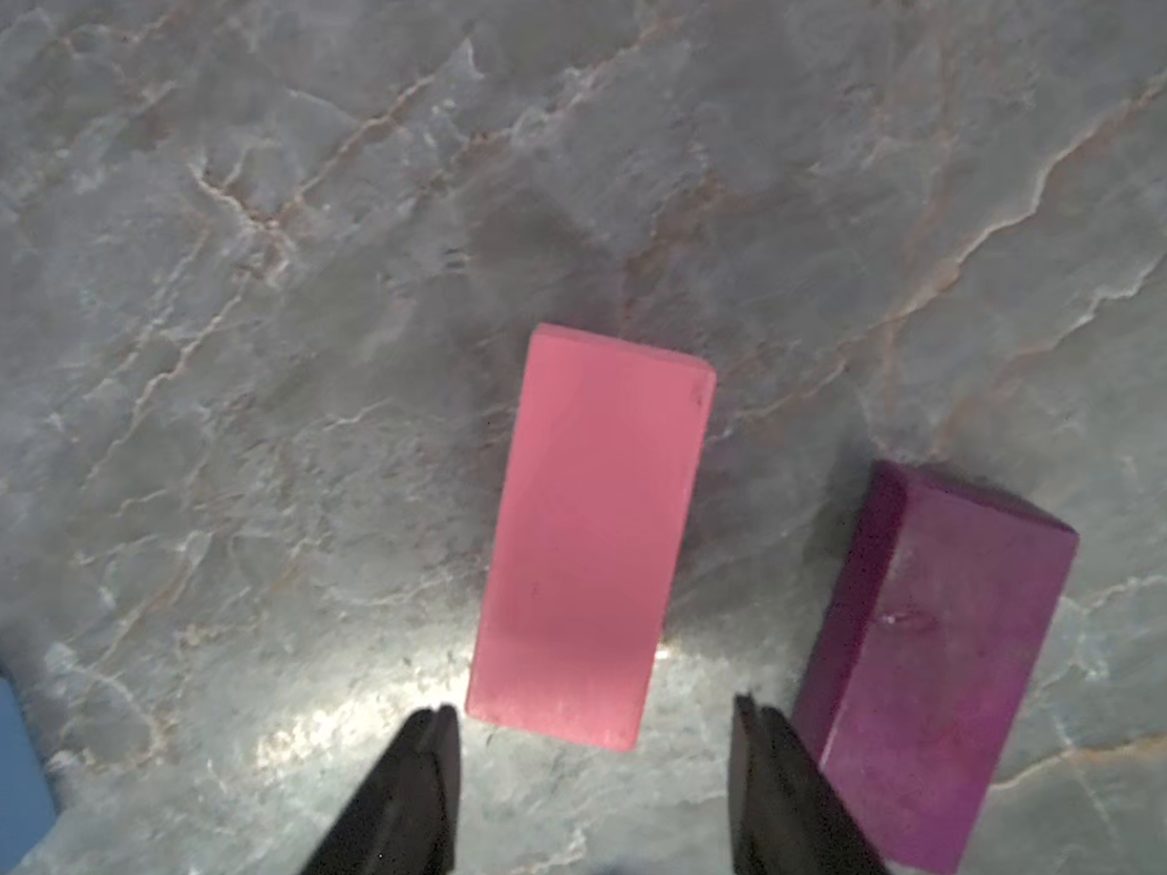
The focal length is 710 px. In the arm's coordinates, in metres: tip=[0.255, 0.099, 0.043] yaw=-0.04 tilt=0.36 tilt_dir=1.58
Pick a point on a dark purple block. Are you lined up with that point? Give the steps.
Dark purple block: pixel (938, 667)
Where the gripper would land: (591, 634)
Error right in the image: about 0.056 m
Error up in the image: about 0.003 m
Image right, in the arm's axes = (cos(yaw), sin(yaw)) = (cos(-0.04), sin(-0.04)) = (0.999, -0.040)
Image up, in the arm's axes = (-sin(yaw), cos(yaw)) = (0.040, 0.999)
Move = error right * image right + error up * image up = 0.056 * (0.999, -0.040) + 0.003 * (0.040, 0.999) = (0.056, 0.001) m
Goal = tip + move = (0.255, 0.099) + (0.056, 0.001) = (0.311, 0.100) m
Distance to move = sqrt(0.056^2 + 0.001^2) = 0.056 m
Lined up (within 0.02 m)? 0.056 >= 0.02, so no
